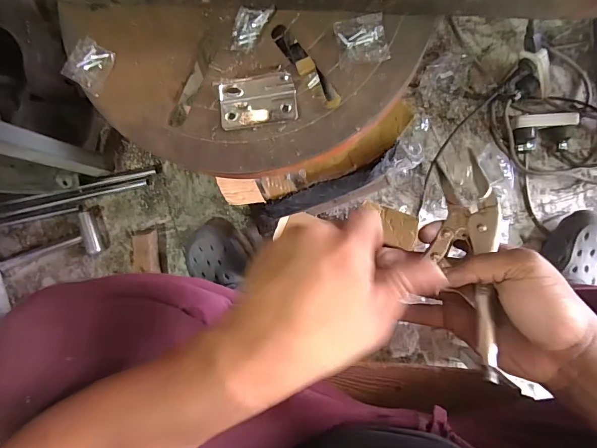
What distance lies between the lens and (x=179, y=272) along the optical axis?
862mm

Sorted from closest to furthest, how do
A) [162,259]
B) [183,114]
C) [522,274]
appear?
[522,274] < [183,114] < [162,259]

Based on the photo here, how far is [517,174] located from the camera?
77.0 cm

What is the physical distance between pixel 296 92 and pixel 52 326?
0.891 feet

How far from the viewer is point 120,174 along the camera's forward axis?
2.906ft

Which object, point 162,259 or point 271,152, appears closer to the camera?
point 271,152

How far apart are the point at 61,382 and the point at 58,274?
69.3 centimetres

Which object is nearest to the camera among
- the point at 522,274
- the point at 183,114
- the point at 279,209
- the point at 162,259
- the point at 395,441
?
the point at 522,274

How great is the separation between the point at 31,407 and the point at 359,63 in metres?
0.378

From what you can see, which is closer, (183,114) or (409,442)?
(183,114)

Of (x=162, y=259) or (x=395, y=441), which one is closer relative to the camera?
(x=395, y=441)

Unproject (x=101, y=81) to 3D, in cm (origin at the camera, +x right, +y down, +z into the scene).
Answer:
(-16.1, -11.6, 31.1)

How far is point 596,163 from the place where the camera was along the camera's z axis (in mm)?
751

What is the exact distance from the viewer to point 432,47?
2.664 ft

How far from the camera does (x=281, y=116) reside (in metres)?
0.295

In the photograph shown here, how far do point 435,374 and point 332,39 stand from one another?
470 mm

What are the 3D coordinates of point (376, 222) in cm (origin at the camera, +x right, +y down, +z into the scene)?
(5.5, -0.1, 27.0)

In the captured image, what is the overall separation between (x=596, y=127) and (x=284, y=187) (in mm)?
638

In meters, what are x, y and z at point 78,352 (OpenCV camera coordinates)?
(-0.186, 0.109, 0.324)

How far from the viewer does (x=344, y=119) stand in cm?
28.8

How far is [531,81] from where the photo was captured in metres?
0.712

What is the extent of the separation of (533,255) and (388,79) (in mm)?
168

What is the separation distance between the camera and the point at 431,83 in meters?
0.788
